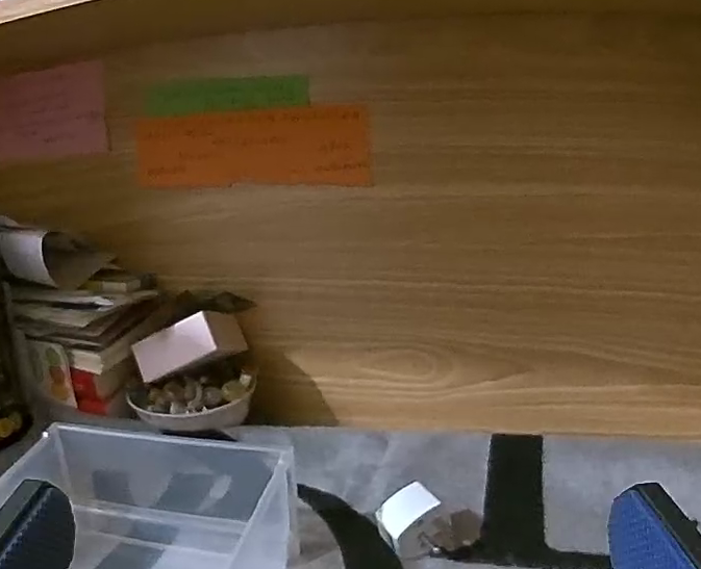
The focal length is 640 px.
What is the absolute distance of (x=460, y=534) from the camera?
38.4 cm

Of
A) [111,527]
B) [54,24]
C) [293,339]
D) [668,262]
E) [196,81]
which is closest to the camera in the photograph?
[54,24]

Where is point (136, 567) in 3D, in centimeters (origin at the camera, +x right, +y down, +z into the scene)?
(-13.2, 17.4, 35.3)

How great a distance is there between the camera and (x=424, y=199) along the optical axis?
49.4 cm

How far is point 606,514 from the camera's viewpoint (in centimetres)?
38.7

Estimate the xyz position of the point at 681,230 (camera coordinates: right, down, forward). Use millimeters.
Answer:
(256, -44, 450)

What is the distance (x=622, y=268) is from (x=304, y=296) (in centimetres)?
26.0

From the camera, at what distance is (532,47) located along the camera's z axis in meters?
0.441

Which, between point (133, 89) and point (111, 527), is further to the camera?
point (133, 89)

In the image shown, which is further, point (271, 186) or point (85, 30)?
point (271, 186)

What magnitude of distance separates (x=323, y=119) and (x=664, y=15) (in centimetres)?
27.3

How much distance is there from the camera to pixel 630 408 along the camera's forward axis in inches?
19.54

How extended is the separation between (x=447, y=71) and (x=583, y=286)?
196mm

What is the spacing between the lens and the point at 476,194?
48.4 cm

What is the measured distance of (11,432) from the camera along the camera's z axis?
43.6cm

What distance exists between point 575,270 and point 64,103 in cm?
47.1

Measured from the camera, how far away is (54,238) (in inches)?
20.15

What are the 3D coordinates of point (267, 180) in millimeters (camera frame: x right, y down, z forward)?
(-68, -85, 518)

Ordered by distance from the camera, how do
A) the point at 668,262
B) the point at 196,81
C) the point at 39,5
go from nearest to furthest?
the point at 39,5 → the point at 668,262 → the point at 196,81

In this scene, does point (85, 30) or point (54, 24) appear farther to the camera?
point (85, 30)

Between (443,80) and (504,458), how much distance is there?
286 mm

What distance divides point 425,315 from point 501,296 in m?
0.064

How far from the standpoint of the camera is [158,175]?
0.538 meters
